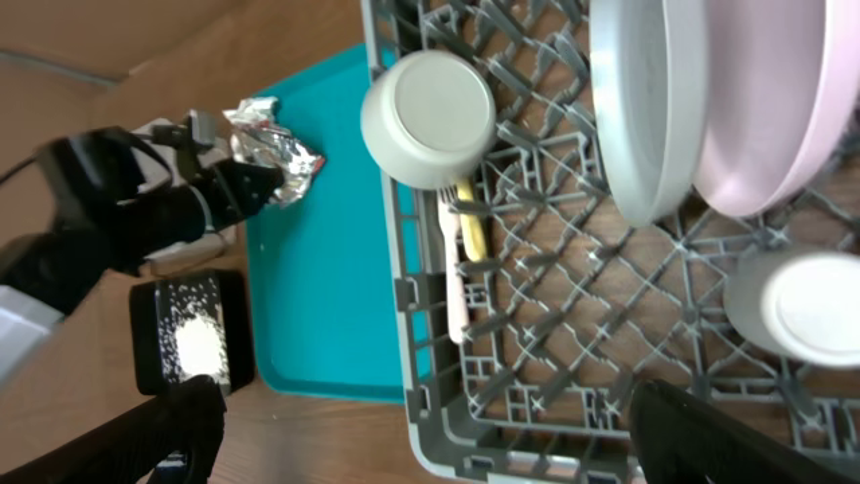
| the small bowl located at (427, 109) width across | 11.2 centimetres |
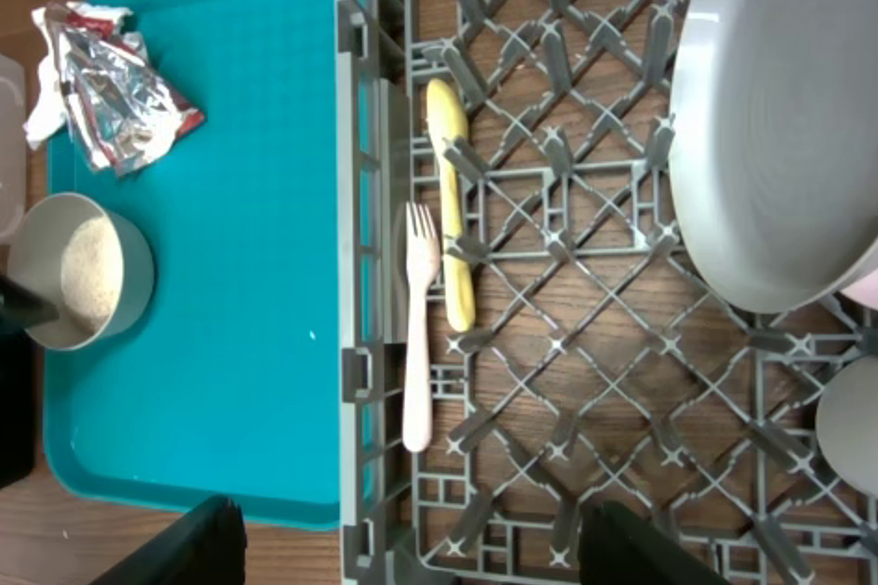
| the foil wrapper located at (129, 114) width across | 7.5 centimetres |
